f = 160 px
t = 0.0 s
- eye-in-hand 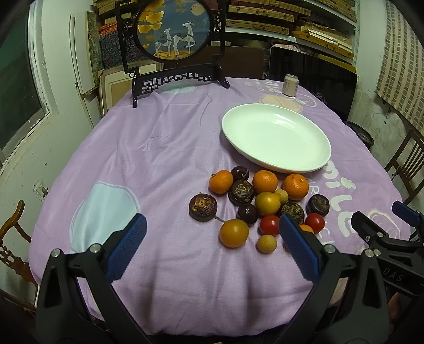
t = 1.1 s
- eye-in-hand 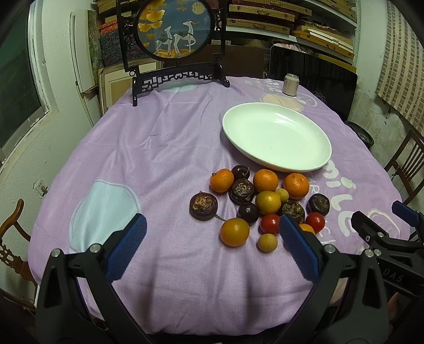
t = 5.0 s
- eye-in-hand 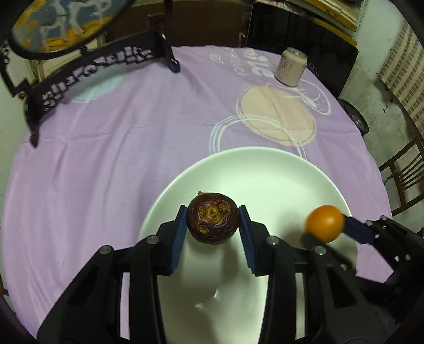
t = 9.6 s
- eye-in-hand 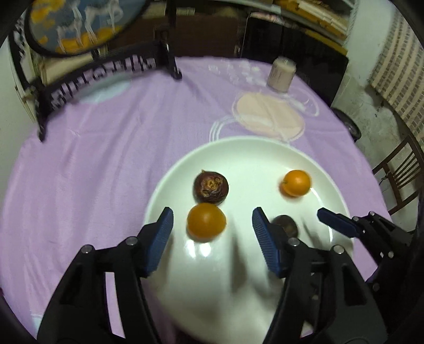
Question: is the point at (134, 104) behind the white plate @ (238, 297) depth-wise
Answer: yes

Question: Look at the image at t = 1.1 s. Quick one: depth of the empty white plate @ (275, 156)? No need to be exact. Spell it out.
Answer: three hundred one millimetres

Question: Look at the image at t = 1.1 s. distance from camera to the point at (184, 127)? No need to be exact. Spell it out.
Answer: three hundred sixty-nine millimetres

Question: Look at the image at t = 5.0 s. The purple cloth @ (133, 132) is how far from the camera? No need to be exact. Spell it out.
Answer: two hundred thirteen millimetres

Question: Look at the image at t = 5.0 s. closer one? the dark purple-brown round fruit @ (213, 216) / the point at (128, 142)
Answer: the dark purple-brown round fruit @ (213, 216)

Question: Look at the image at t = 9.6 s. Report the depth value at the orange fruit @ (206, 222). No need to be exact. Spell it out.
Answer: one hundred forty-two millimetres

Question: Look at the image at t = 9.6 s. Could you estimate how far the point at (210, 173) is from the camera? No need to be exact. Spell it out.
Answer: one hundred eighty-one millimetres

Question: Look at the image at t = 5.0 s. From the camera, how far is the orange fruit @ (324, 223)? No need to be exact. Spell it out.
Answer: one hundred seven millimetres

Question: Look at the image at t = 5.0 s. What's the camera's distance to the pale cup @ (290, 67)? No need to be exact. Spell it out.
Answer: two hundred eighty-seven millimetres

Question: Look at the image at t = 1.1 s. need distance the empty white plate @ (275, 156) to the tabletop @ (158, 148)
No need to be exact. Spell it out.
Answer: two hundred thirty-four millimetres

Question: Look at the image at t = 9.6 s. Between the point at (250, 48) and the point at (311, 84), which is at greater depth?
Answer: the point at (250, 48)

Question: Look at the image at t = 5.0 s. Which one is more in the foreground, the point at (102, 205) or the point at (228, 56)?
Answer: the point at (102, 205)

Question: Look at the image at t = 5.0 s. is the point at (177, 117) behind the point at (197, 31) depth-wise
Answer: no

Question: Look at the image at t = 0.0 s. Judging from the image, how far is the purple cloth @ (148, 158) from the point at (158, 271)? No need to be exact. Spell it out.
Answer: two hundred ten millimetres

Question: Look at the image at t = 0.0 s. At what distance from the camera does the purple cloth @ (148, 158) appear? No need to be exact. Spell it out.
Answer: three hundred one millimetres

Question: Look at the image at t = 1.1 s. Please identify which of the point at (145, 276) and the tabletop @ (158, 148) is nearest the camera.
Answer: the point at (145, 276)

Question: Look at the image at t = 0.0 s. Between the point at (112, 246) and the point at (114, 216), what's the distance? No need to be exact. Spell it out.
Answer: one hundred seventy-five millimetres

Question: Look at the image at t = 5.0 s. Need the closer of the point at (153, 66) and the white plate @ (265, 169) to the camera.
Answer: the white plate @ (265, 169)

